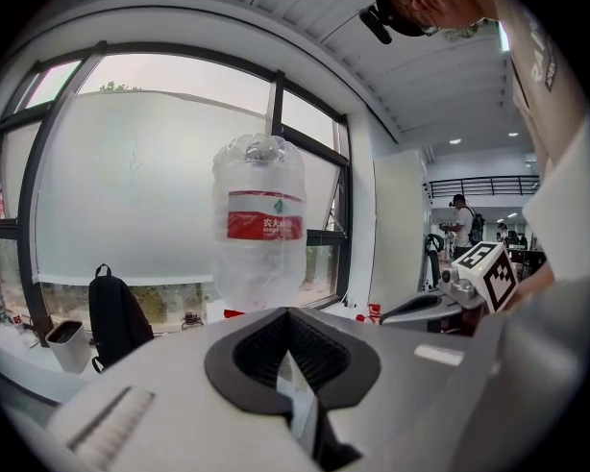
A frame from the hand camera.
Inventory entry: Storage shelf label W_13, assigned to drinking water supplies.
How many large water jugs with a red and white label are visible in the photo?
There is one large water jug with a red and white label.
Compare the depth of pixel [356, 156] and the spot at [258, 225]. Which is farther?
pixel [356, 156]
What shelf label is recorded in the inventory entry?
The shelf label is W_13.
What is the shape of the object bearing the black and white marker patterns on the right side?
The object bearing the marker patterns is shaped like a cube.
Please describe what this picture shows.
The picture shows a wide-angle indoor view from a gripper with black jaws, with a large clear plastic water jug in front of tall windows, a dark backpack to the left, and people on the right side.
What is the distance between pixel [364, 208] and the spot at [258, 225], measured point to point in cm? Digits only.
136.6
